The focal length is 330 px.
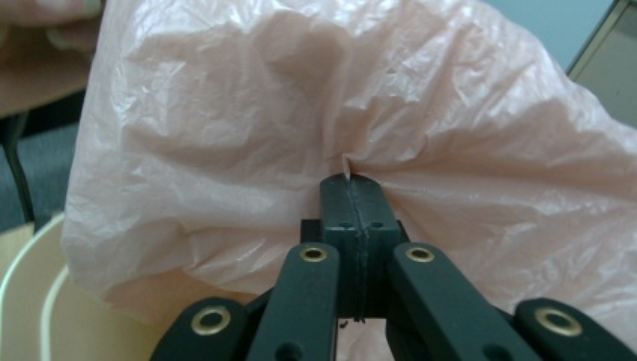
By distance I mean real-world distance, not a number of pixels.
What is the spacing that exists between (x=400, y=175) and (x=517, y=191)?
0.116ft

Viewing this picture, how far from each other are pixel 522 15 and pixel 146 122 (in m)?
1.518

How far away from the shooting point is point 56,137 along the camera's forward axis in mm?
1438

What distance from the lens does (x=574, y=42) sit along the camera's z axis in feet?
3.647

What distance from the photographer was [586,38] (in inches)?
42.49

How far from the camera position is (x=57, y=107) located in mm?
1282

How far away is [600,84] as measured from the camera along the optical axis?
1122mm

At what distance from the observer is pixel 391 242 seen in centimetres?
7.4

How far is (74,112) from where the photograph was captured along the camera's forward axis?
1.319 metres

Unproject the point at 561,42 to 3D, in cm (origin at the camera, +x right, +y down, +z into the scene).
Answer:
(86.3, -48.9, 114.2)

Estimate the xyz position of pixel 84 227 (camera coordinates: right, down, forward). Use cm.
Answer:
(-6.6, 1.3, 9.2)

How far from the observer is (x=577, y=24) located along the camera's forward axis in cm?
108.3

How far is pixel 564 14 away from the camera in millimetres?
1103

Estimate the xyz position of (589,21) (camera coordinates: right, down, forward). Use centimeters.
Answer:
(88.8, -51.9, 105.4)
